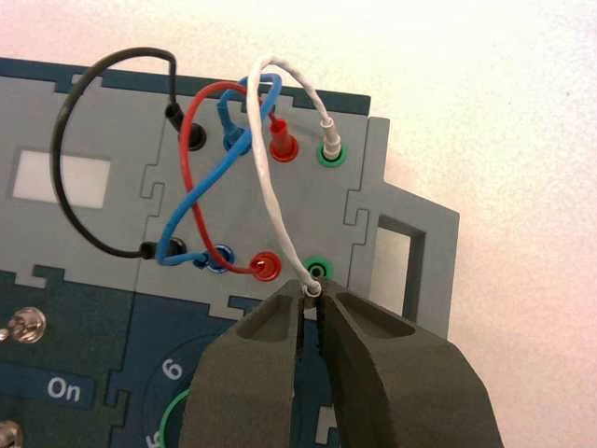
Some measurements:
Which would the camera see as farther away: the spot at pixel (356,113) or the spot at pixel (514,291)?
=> the spot at pixel (514,291)
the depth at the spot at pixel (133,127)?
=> 7.7 in
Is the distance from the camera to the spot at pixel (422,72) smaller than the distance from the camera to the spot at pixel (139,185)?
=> no
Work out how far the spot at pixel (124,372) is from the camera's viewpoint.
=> 7.1 in
